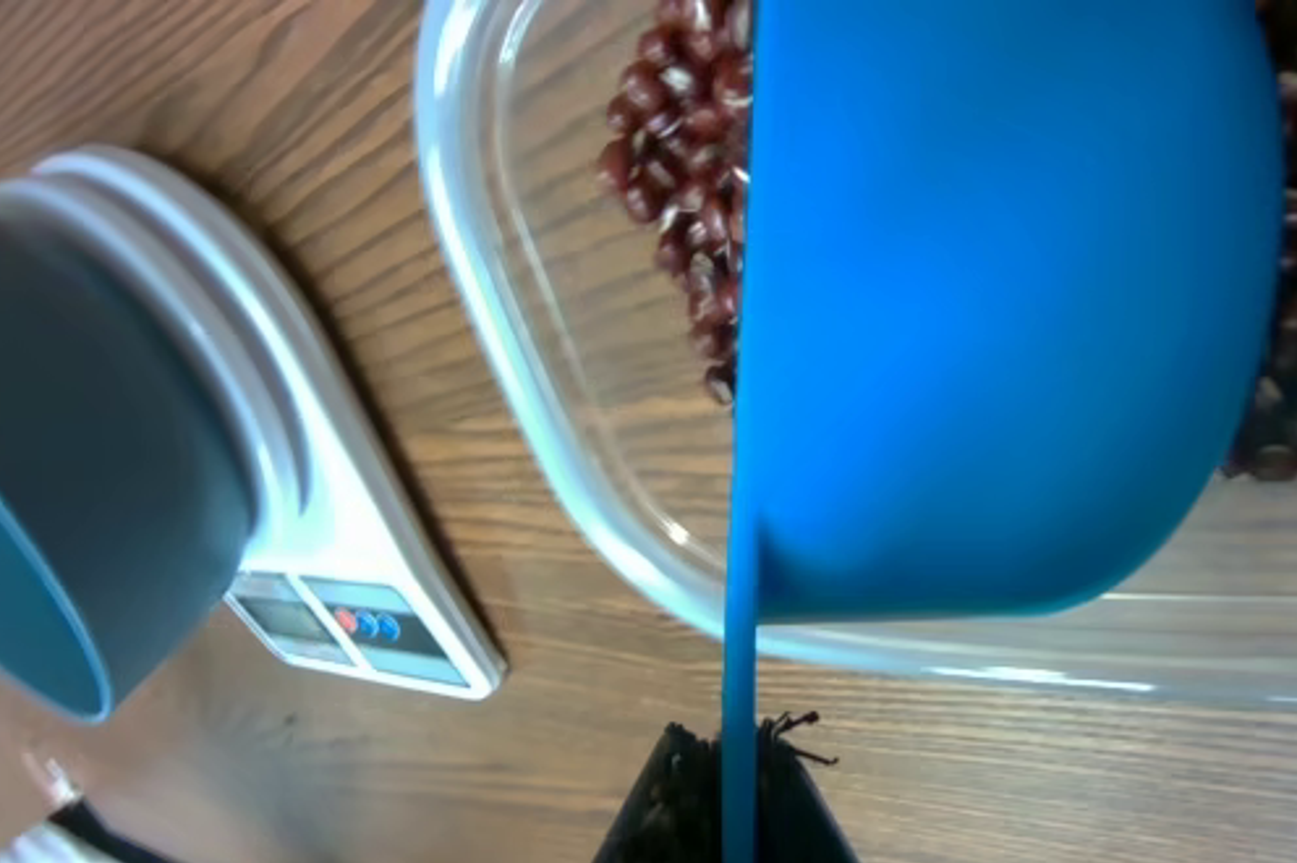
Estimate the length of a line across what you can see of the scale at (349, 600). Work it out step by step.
True size ≈ 22.0 cm
Edges: (82, 149), (411, 689)
Size in pixels = √((411 − 82)² + (689 − 149)²) = 632 px
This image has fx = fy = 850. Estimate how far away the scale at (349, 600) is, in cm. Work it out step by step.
Depth = focal length × true size / size in pixels = 850 × 22.0 / 632 = 29.6 cm
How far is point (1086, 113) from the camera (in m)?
0.089
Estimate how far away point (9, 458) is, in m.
0.199
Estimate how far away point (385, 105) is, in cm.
22.0
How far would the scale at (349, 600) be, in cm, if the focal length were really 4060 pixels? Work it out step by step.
Depth = focal length × true size / size in pixels = 4060 × 22.0 / 632 = 141.3 cm
